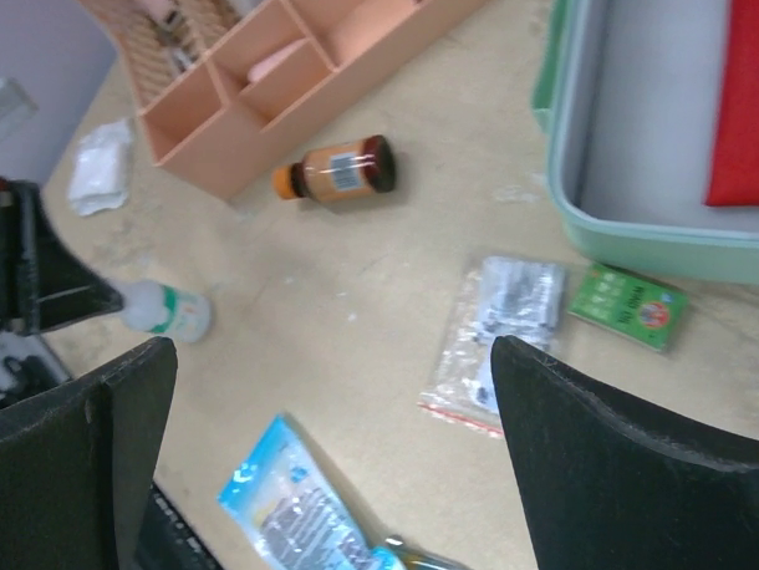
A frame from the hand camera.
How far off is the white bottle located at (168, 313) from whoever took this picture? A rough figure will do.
about 46 cm
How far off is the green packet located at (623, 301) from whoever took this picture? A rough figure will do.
about 32 cm
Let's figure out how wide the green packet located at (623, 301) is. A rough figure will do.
about 4 cm
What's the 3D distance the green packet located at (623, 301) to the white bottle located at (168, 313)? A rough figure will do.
about 35 cm
